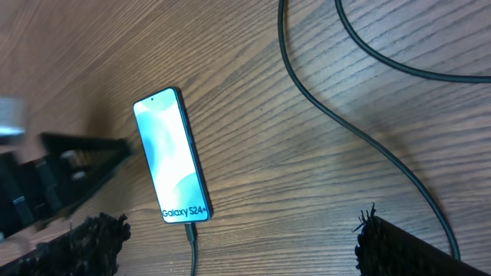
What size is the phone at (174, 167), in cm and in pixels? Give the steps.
Physical size ≈ 15.7 cm
Edges: (155, 93), (189, 221)
Size in pixels = √((189 - 155)² + (221 - 93)²) = 132 px
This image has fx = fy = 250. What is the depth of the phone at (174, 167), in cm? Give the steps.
Distance = focal length × physical size / size in pixels = 250 × 15.7 / 132 = 29.7 cm
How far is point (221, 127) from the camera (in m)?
0.269
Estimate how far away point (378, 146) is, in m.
0.184
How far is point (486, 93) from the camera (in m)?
0.172
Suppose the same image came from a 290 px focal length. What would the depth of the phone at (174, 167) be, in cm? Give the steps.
Distance = focal length × physical size / size in pixels = 290 × 15.7 / 132 = 34.5 cm
